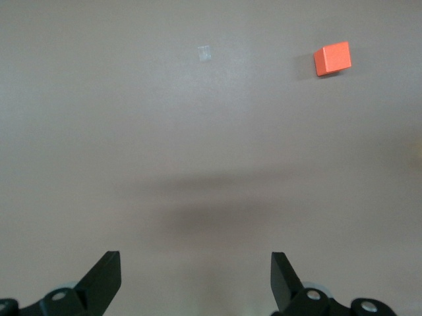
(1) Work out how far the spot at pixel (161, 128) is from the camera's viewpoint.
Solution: Around 56.0 cm.
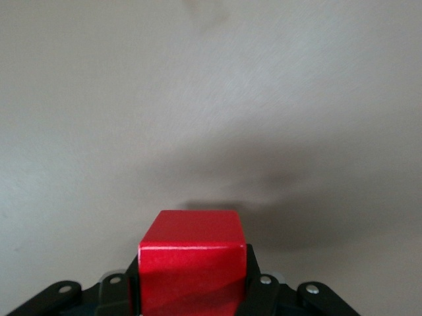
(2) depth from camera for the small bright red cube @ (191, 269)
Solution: Around 11.6 cm.
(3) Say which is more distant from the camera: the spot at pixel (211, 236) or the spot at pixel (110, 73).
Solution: The spot at pixel (110, 73).
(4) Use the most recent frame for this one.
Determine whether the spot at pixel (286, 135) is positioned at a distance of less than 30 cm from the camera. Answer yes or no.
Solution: Yes.
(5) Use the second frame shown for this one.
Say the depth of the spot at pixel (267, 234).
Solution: Around 18.8 cm.
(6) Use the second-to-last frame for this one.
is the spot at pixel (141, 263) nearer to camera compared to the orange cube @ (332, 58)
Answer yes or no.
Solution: No.
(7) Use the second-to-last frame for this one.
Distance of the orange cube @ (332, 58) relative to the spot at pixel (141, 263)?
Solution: Around 61.3 cm.
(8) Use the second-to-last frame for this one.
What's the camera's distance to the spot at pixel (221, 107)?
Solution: Around 55.2 cm.
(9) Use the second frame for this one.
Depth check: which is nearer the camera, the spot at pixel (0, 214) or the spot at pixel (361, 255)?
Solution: The spot at pixel (361, 255).
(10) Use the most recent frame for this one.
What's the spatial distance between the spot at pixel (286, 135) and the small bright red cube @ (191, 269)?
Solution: Around 10.8 cm.
